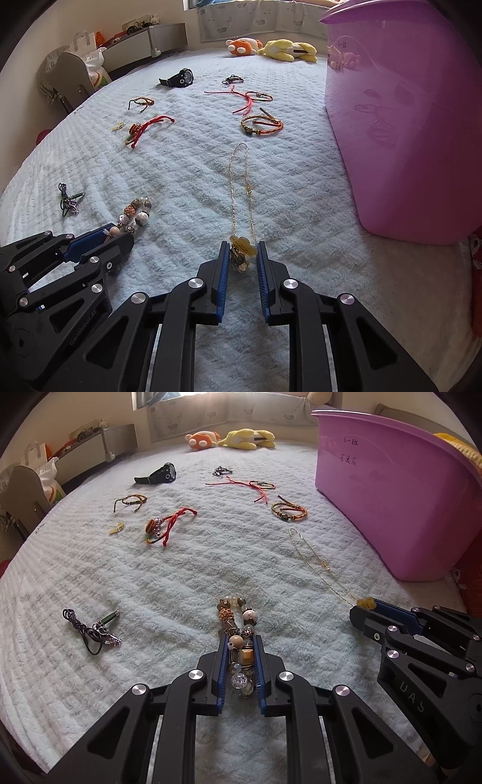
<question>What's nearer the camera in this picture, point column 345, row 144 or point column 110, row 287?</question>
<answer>Point column 110, row 287.</answer>
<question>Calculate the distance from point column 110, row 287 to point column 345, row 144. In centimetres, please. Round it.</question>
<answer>Roughly 27 cm.</answer>
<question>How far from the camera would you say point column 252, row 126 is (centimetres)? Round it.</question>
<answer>Roughly 24 cm.</answer>
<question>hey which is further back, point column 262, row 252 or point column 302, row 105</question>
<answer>Point column 302, row 105.</answer>
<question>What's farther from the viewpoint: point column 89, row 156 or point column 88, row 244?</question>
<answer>Point column 89, row 156.</answer>
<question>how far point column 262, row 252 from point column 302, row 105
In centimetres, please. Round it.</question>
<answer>Roughly 28 cm.</answer>
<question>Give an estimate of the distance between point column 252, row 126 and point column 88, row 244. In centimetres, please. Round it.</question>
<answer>Roughly 23 cm.</answer>
